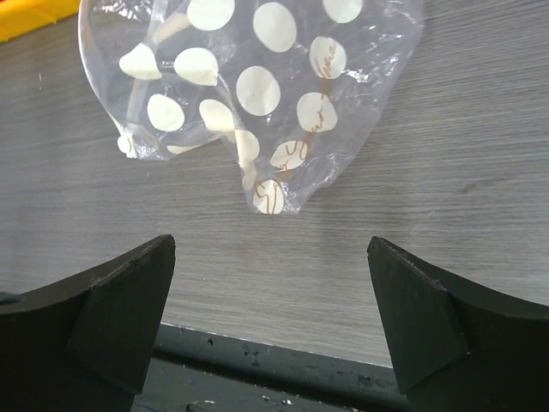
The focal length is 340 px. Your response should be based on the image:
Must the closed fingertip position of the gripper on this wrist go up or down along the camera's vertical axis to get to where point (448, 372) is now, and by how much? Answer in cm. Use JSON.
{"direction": "down", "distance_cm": 2.3}

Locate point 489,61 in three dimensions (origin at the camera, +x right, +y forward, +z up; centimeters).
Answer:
(16.0, 24.9, 10.8)

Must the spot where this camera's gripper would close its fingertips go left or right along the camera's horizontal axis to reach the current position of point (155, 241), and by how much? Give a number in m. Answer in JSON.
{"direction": "left", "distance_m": 0.045}

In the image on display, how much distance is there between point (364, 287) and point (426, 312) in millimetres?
202

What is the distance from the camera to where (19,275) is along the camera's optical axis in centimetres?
51.9

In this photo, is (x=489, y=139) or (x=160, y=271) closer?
(x=160, y=271)

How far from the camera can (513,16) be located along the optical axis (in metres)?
0.24

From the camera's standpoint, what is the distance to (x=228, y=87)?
21.1cm

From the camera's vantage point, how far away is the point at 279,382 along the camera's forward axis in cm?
33.2

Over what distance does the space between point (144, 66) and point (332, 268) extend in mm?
216

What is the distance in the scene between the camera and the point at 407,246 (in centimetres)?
27.3

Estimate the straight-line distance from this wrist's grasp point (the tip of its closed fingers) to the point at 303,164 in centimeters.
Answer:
12.7

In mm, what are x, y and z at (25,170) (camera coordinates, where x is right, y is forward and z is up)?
(-390, 517, 55)

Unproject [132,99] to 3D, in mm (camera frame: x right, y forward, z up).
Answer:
(-107, 248, 79)

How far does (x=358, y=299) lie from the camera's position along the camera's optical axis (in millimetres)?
290

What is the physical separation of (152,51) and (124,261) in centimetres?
15.7

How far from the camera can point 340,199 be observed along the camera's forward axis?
0.30 metres

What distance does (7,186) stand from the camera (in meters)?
0.54

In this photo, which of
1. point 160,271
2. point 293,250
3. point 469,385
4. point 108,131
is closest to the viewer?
point 469,385

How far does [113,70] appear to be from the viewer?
0.24 meters

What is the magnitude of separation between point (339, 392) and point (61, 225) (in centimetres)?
42.6

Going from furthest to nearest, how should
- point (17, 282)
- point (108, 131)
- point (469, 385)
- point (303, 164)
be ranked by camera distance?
point (17, 282) > point (108, 131) > point (303, 164) > point (469, 385)

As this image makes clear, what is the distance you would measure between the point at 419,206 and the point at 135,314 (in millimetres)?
229

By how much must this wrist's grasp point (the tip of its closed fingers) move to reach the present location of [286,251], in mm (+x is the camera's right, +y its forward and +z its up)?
(13, 171, -26)

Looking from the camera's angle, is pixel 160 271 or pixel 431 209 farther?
pixel 431 209

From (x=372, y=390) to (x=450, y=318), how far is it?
255 mm

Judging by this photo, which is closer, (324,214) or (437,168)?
(437,168)
